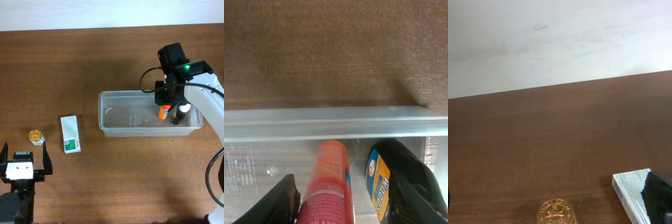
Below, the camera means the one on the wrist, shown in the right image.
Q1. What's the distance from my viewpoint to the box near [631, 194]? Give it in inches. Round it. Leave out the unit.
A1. 10

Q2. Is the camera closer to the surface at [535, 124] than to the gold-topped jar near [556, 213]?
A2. no

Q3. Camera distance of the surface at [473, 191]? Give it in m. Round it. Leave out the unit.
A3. 0.30

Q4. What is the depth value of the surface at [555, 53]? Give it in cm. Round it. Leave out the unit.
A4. 57

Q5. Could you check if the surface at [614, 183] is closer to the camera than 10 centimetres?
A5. no

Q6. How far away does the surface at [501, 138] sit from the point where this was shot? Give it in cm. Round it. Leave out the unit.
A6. 41

